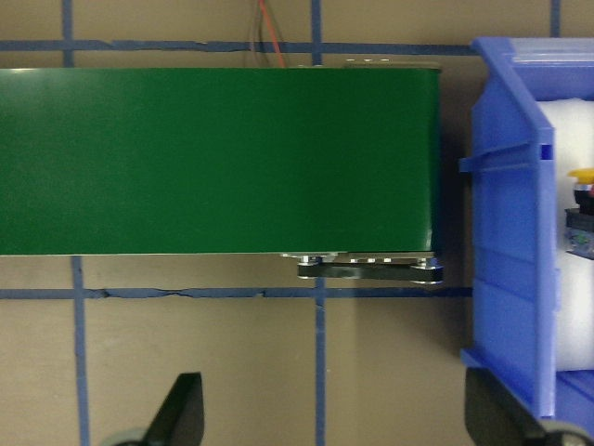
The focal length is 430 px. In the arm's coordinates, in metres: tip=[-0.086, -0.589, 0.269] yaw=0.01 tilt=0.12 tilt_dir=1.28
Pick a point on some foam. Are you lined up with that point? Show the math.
Foam: pixel (570, 116)
Going straight down, the gripper lands at: (303, 281)
Gap right in the picture ≈ 0.250 m
Gap up in the picture ≈ 0.151 m
Picture right, in the arm's axes = (cos(yaw), sin(yaw)) = (cos(0.01), sin(0.01)) = (1.000, 0.010)
Picture up, in the arm's axes = (-sin(yaw), cos(yaw)) = (-0.010, 1.000)
Move = gap right × picture right + gap up × picture up = 0.250 × (1.000, 0.010) + 0.151 × (-0.010, 1.000) = (0.248, 0.153) m
Goal = tip + move = (-0.086, -0.589) + (0.248, 0.153) = (0.162, -0.436) m
Distance to move = √(0.248² + 0.153²) = 0.291 m
Lined up (within 0.02 m)? 0.291 ≥ 0.02, so no
